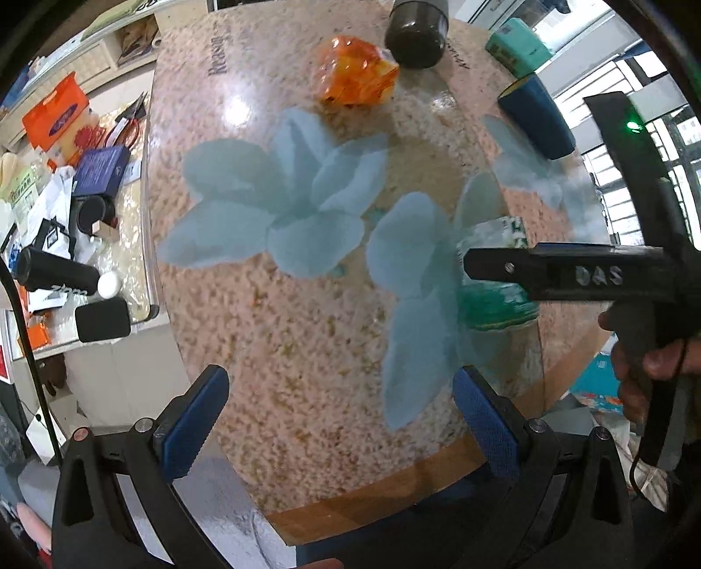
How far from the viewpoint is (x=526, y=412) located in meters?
0.231

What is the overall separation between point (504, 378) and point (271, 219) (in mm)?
257

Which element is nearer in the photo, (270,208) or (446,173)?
(270,208)

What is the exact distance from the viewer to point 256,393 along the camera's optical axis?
6.88 inches

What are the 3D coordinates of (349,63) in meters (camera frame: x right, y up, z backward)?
(0.003, 0.169, -0.146)

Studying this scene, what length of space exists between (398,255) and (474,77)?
30.8 centimetres

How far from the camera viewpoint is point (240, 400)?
17.2 cm

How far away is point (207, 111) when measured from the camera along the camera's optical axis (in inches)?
6.95

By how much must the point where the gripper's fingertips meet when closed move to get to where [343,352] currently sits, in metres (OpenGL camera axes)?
(-0.001, -0.010, -0.060)

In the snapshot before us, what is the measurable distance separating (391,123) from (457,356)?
21.8 centimetres

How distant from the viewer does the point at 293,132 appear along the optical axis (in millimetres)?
193

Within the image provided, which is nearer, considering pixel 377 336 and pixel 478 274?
pixel 478 274

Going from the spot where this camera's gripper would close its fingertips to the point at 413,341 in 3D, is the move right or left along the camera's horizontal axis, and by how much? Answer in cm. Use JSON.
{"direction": "right", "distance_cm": 5.4}

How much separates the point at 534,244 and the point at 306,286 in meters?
0.252

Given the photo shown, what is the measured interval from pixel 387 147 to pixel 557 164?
0.988 feet

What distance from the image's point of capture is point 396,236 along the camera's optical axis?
0.674ft

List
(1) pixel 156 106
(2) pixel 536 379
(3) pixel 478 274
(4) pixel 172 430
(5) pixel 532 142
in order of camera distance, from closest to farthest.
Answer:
1. (4) pixel 172 430
2. (3) pixel 478 274
3. (1) pixel 156 106
4. (2) pixel 536 379
5. (5) pixel 532 142

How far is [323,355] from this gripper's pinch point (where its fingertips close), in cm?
6.0

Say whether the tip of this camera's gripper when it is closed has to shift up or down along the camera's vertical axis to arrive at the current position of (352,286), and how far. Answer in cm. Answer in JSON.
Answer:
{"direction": "up", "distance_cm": 3.8}

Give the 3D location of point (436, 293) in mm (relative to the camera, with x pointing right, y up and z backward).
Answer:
(74, -2, -210)

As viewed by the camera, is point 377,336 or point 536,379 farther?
point 536,379

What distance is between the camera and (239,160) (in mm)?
182

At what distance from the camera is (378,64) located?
15.4cm

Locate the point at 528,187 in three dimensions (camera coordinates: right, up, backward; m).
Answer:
(0.221, 0.124, -0.251)

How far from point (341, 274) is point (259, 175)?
9.9 cm

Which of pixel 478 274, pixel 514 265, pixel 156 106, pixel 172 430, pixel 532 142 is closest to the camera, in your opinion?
pixel 172 430

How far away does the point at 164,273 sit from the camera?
165 mm
